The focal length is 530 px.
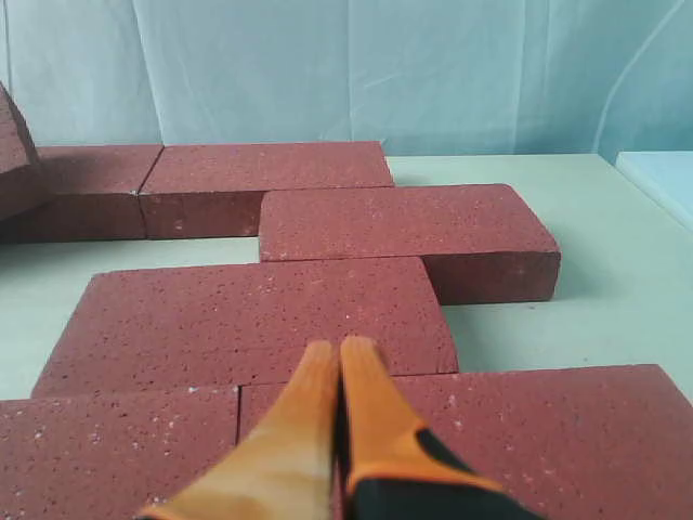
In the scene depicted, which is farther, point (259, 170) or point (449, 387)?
point (259, 170)

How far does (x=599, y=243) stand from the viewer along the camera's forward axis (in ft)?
1.676

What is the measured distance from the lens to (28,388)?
35.2cm

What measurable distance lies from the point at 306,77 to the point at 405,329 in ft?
1.364

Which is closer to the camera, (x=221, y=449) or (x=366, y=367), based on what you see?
(x=366, y=367)

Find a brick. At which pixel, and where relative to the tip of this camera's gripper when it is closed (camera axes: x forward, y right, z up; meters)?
(261, 319), offset (0.218, -0.052, -0.019)

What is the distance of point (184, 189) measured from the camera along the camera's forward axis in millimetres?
493

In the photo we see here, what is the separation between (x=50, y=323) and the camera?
1.339 feet

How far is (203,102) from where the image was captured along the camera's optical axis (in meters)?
0.662

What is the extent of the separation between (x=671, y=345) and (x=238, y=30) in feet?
1.746

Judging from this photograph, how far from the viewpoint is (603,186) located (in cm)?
61.5

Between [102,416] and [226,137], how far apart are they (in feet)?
1.541

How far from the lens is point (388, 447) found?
0.247ft

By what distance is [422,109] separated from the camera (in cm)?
67.3

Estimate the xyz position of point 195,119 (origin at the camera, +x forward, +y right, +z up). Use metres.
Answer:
(0.673, -0.188, 0.149)

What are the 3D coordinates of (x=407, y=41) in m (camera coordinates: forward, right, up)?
(0.631, 0.074, 0.231)

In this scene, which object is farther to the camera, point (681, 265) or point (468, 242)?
point (681, 265)

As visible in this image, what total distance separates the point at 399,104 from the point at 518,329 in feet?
1.182
